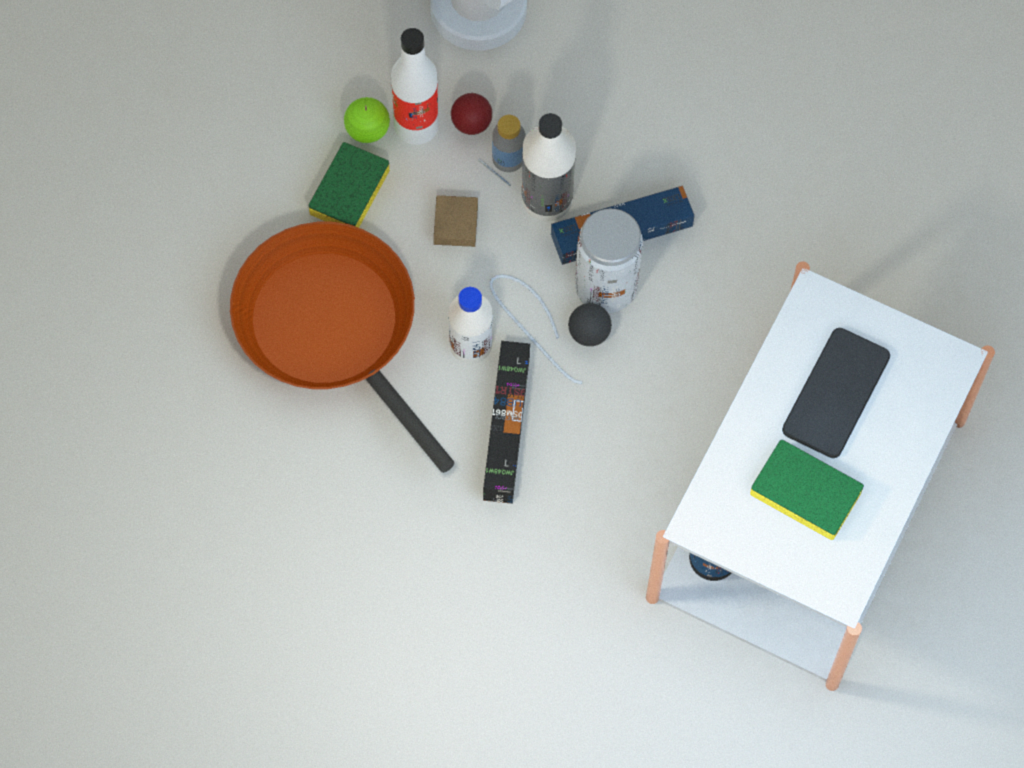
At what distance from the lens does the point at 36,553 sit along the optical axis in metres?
3.469

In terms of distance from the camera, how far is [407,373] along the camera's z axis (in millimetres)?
3572

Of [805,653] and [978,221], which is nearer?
[805,653]

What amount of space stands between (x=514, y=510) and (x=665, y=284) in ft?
1.234

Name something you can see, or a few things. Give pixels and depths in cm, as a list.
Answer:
- bottle (414, 91): 357.4 cm
- box (506, 422): 349.8 cm

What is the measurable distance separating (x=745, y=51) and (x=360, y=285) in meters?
0.631

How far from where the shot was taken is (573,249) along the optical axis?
360.6cm

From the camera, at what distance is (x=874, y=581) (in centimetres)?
322.9

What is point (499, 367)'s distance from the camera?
352.8 cm

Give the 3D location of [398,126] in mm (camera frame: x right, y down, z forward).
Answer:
(-152, -345, 3680)

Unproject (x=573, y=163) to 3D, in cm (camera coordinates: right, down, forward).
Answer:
(8.0, -28.5, 355.4)

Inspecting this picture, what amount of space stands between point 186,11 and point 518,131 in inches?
20.47

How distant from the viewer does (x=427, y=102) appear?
360.8 centimetres

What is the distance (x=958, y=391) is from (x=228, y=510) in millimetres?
929

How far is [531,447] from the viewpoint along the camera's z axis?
3532mm

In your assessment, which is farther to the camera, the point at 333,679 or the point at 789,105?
the point at 789,105

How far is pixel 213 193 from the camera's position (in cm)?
367.2
